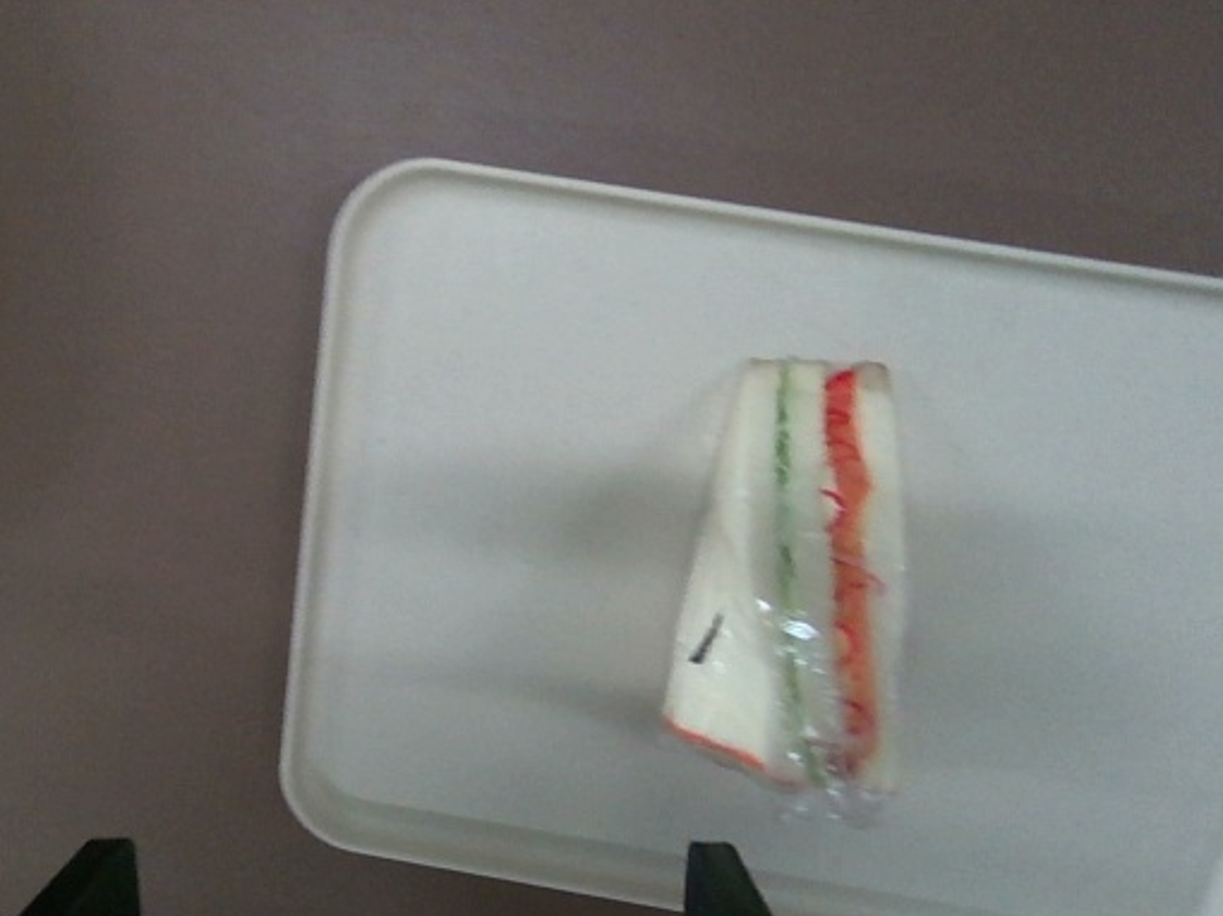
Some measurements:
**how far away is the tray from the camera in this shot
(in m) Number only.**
0.348

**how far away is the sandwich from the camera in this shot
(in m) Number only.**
0.289

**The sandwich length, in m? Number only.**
0.139

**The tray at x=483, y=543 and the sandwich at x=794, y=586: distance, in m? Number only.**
0.115

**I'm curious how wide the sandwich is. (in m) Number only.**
0.066

